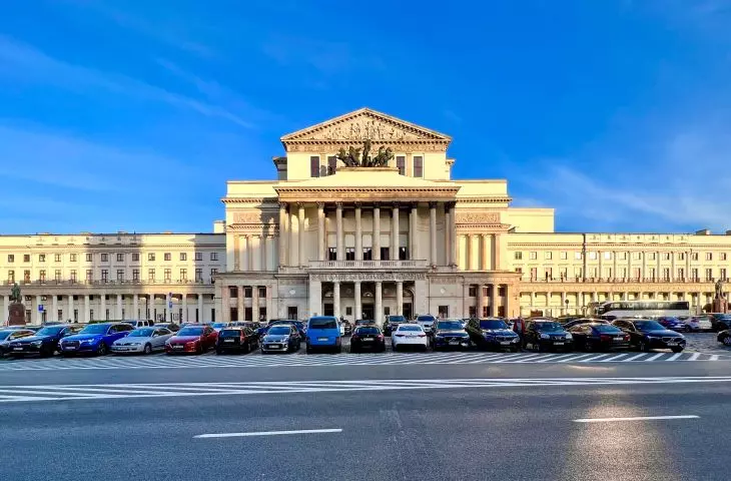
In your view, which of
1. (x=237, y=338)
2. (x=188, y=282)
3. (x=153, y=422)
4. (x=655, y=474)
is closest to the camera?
(x=655, y=474)

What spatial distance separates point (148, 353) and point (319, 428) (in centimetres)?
2018

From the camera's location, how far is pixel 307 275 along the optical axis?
6159 cm

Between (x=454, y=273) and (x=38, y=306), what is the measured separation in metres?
54.0

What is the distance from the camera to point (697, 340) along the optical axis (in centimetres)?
3709

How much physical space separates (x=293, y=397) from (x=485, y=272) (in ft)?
177

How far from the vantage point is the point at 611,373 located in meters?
17.3

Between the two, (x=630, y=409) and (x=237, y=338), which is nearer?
(x=630, y=409)

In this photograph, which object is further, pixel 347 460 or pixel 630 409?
pixel 630 409

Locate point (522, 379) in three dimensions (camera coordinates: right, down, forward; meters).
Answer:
(4.54, 4.02, 15.75)

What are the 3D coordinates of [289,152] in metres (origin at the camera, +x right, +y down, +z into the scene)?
(-9.56, -11.08, 68.75)

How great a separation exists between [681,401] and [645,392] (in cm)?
130

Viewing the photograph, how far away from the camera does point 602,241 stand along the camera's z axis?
79.1 meters

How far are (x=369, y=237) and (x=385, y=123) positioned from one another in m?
14.5

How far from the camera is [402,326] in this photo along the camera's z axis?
27.9 metres

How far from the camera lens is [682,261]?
79.6 m

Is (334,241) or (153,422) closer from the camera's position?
(153,422)

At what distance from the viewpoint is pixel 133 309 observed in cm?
7544

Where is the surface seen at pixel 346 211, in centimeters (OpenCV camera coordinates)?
(-227, -350, 6669)

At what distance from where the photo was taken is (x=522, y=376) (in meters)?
16.5

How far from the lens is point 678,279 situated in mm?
78312

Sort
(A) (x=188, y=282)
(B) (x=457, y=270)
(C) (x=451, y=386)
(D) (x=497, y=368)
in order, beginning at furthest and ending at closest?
(A) (x=188, y=282)
(B) (x=457, y=270)
(D) (x=497, y=368)
(C) (x=451, y=386)

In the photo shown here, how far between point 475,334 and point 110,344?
18.7 meters
